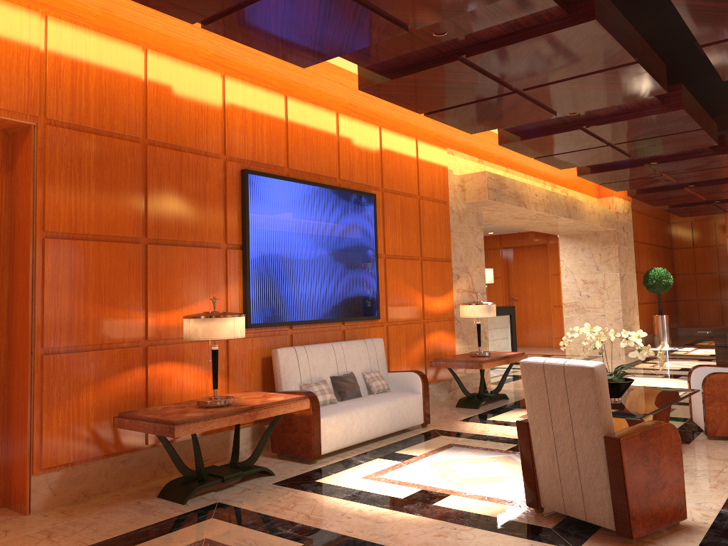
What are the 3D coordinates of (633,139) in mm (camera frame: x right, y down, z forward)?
(3425, -1376, 8019)

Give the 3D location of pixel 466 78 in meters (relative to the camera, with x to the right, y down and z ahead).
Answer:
(0.91, -1.50, 5.60)

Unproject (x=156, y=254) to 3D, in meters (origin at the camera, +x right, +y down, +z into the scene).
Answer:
(-1.65, 0.06, 5.03)

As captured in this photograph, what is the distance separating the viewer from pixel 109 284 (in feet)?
15.4

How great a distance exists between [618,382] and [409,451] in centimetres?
188

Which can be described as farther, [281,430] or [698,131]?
[698,131]

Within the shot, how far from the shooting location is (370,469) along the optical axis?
502 cm

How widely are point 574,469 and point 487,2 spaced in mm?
2970

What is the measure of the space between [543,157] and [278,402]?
18.8 ft

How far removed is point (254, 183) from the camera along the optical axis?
5852 mm

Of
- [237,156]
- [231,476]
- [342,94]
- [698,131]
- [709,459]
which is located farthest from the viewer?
[698,131]

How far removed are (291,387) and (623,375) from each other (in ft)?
9.18

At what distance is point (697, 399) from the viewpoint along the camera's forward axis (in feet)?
19.5

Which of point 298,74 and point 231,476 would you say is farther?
point 298,74

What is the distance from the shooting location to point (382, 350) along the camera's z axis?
22.4 ft

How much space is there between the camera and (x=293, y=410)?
4870 millimetres

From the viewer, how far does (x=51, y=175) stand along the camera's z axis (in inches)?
174

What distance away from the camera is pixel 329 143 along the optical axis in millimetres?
6834

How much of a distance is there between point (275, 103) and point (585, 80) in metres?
2.94

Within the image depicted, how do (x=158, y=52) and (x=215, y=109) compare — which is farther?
(x=215, y=109)

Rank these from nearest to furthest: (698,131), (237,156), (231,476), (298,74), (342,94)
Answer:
(231,476), (237,156), (298,74), (342,94), (698,131)

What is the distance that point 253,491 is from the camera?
14.9 feet

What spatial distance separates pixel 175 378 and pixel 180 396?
15 cm
